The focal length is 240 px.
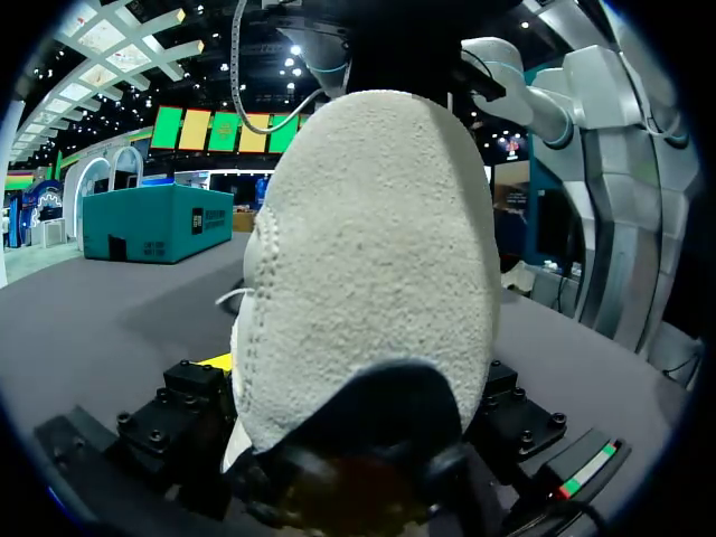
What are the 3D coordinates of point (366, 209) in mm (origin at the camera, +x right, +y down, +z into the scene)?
(3, -12, 49)

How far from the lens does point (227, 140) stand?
4.074m

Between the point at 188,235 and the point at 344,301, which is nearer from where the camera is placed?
the point at 344,301

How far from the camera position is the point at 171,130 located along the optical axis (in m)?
3.585

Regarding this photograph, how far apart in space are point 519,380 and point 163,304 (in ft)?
1.072

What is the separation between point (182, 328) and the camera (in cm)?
15.7

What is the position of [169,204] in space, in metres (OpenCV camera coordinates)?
(-0.307, -0.108, 0.305)

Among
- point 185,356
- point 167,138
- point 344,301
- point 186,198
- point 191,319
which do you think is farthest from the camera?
point 167,138

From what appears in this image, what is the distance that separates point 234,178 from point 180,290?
464.8 centimetres

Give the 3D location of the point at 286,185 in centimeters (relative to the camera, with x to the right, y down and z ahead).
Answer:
(-1.5, -2.0, 5.3)

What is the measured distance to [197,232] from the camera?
0.423m

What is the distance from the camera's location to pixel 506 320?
0.780 feet

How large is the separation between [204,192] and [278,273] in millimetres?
512

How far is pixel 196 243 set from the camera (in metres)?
0.422

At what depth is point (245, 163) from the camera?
13.976 feet

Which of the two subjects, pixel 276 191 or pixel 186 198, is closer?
pixel 276 191

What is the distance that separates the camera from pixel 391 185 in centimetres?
5.0

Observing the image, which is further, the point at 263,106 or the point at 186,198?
the point at 263,106

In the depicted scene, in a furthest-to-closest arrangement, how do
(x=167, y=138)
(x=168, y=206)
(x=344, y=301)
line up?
1. (x=167, y=138)
2. (x=168, y=206)
3. (x=344, y=301)

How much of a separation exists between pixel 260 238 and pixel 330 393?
3.8 centimetres

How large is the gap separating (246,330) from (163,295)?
0.246 m

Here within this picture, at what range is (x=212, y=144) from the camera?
4.004m

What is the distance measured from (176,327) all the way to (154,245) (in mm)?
270
